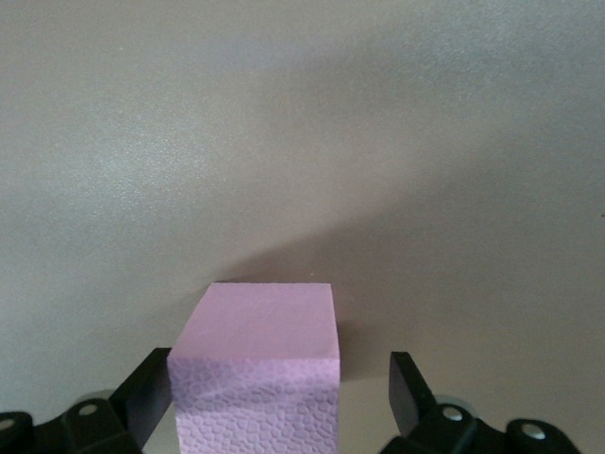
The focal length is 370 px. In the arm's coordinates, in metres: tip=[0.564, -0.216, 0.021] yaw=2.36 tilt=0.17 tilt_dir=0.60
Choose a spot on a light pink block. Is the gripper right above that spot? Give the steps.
Light pink block: at (255, 364)
Going straight down, the gripper lands at: (282, 369)
Gap right in the picture ≈ -0.006 m
Gap up in the picture ≈ 0.025 m
Picture right, in the arm's axes = (cos(yaw), sin(yaw)) = (cos(2.36), sin(2.36)) = (-0.710, 0.704)
Picture up, in the arm's axes = (-sin(yaw), cos(yaw)) = (-0.704, -0.710)
Move = gap right * picture right + gap up * picture up = -0.006 * (-0.710, 0.704) + 0.025 * (-0.704, -0.710) = (-0.013, -0.022) m
Goal = tip + move = (0.564, -0.216) + (-0.013, -0.022) = (0.551, -0.238) m
Length of the move = sqrt((-0.013)^2 + (-0.022)^2) = 0.026 m
Lined up (within 0.02 m)? 0.026 >= 0.02, so no
